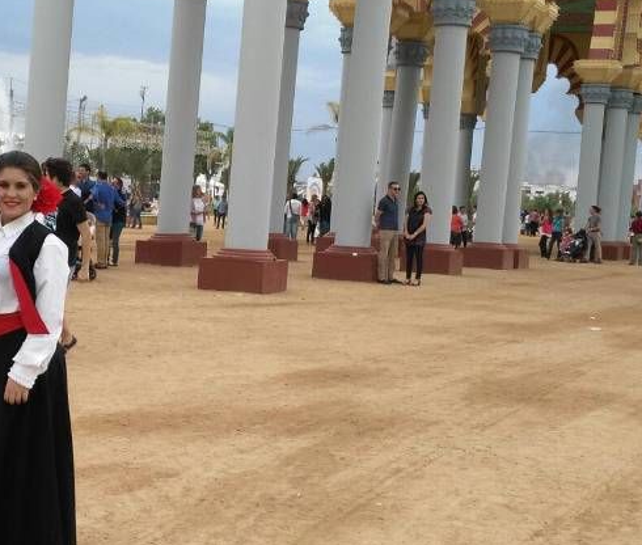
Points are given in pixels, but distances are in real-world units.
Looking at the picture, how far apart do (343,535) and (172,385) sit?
279 cm

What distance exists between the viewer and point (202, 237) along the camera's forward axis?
2554 cm

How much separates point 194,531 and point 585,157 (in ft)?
75.0

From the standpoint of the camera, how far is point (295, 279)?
15105 mm

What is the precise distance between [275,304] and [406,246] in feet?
14.8

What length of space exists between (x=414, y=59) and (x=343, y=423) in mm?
18676

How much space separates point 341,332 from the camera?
31.7 feet

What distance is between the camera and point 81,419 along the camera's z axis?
561 centimetres

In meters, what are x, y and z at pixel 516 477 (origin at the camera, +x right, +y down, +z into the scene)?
(0.92, 0.96, 5.10)

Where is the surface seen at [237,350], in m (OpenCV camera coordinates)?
(-0.64, 0.60, 8.24)

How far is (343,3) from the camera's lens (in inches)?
845

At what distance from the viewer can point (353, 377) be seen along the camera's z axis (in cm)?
741

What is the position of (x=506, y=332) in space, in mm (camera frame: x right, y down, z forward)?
(1802, 580, 10566)

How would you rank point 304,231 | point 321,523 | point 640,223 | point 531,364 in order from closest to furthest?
point 321,523, point 531,364, point 640,223, point 304,231

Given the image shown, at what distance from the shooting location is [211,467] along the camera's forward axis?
16.1 feet

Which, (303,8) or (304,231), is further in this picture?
(304,231)

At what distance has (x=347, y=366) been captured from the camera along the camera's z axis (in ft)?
25.8

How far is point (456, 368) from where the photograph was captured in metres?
8.10

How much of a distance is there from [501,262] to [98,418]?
16.3m

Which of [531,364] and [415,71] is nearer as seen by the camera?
[531,364]

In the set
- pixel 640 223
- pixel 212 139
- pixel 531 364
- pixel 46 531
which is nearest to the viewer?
pixel 46 531

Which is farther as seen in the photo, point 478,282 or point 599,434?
point 478,282

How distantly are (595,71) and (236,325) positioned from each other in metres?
17.8
